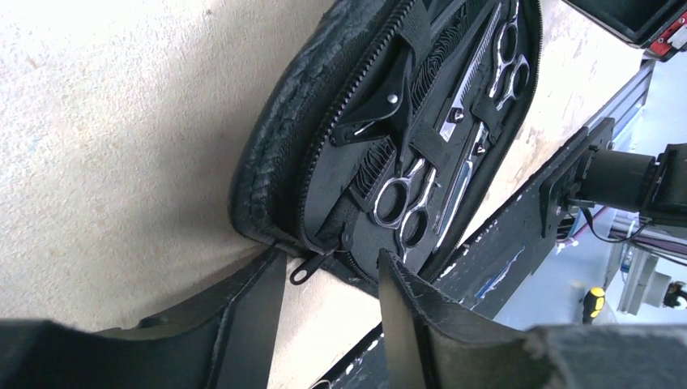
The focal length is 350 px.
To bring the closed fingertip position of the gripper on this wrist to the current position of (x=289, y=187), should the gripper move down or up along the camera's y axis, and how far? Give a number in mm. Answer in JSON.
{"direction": "up", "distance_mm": 28}

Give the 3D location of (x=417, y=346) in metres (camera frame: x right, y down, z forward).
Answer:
(0.013, 0.029, 0.068)

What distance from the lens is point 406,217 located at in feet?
0.630

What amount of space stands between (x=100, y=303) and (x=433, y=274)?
0.625 feet

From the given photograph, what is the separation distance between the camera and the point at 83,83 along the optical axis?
9.2cm

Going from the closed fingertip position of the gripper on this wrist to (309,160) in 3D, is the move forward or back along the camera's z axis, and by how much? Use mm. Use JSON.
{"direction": "back", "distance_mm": 30}

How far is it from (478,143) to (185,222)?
17.8 cm

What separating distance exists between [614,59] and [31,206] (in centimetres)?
54.5

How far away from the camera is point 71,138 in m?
0.093

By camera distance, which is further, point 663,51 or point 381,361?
point 381,361

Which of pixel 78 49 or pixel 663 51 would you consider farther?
pixel 663 51

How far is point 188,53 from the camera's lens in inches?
4.21

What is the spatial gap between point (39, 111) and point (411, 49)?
0.380 ft

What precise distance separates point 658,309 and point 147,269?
1.541 meters

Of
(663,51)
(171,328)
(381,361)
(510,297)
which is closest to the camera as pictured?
(171,328)

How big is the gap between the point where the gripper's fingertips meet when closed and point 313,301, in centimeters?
4.0

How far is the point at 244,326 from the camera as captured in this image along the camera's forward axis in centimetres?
8.7

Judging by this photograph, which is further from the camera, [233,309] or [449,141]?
[449,141]

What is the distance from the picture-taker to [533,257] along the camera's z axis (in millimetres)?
381

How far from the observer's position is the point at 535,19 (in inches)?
8.76

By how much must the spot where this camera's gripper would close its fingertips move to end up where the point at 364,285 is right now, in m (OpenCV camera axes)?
(0.016, 0.024, 0.043)

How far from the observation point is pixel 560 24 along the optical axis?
28.4 centimetres

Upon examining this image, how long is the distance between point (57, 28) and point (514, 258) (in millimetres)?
363

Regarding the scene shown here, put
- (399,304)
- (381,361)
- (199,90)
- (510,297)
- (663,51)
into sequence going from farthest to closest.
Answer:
(510,297), (381,361), (663,51), (199,90), (399,304)

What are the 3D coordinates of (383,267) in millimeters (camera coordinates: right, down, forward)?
(12, 25, 123)

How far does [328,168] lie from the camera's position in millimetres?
130

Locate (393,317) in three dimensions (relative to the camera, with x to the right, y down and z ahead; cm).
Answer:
(1.3, 3.4, 9.8)
